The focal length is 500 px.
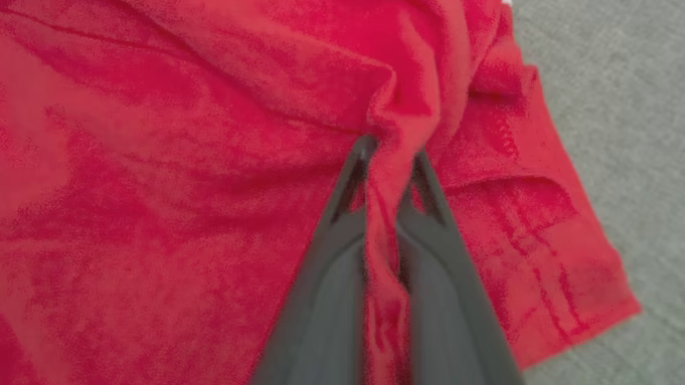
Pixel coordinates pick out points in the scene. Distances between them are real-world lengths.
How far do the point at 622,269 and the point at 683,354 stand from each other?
2.0 cm

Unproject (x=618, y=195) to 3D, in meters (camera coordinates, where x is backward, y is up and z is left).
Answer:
(-0.113, -0.001, -0.066)

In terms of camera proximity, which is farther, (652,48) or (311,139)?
(652,48)

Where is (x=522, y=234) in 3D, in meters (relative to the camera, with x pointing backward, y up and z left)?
(-0.106, -0.009, -0.039)

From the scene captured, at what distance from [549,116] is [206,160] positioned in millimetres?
83

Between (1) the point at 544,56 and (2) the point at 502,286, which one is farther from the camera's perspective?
(1) the point at 544,56

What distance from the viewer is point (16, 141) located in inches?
4.23

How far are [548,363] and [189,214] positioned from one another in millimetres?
80

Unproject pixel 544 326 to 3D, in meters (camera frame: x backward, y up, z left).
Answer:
(-0.102, -0.027, -0.041)

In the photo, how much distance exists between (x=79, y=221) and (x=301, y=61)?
5.5cm

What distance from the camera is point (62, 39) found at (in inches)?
4.36

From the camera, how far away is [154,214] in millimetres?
107

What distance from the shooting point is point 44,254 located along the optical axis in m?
0.104

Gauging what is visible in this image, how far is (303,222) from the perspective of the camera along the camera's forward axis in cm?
10.8

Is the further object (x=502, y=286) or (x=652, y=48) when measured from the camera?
(x=652, y=48)

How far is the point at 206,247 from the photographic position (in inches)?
4.19

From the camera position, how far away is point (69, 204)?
0.104 meters

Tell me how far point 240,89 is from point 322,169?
24 millimetres

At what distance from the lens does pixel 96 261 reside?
10.5cm

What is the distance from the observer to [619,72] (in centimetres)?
12.6
